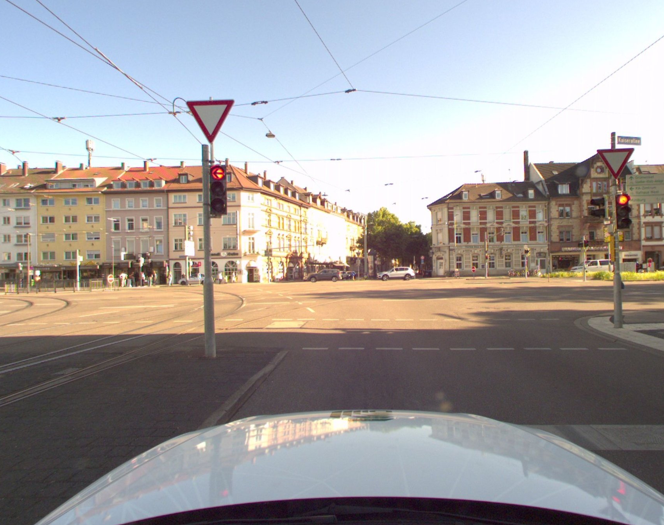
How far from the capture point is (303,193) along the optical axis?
3144 inches

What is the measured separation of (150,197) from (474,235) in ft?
167

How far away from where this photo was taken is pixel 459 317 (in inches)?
431

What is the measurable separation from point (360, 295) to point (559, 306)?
9263mm

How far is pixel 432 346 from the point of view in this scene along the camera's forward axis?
7.08 metres

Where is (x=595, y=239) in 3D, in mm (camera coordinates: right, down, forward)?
(38823, -3324, 53179)

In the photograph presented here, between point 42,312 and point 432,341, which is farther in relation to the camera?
point 42,312

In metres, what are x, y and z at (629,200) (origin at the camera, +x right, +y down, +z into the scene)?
(6.89, -1.42, 8.31)

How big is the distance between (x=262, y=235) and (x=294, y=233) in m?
11.6

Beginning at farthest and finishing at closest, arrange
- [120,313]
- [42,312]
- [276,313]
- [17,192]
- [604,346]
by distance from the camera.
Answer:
1. [17,192]
2. [42,312]
3. [120,313]
4. [276,313]
5. [604,346]

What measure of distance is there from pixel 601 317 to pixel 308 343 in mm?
8418

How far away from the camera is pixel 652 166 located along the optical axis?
184ft

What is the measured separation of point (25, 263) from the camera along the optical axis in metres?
61.7

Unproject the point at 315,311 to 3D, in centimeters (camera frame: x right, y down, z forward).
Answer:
(-50, 162, 1279)

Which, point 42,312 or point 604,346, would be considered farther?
point 42,312

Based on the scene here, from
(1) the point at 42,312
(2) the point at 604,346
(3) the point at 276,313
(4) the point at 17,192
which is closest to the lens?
(2) the point at 604,346

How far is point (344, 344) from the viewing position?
7456 mm

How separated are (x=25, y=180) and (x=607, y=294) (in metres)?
79.9

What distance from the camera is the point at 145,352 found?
7.00 m

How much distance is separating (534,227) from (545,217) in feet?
7.56

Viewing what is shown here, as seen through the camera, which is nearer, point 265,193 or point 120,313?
point 120,313

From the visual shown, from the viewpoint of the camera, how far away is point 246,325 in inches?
385

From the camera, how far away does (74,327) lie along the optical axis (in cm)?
1058
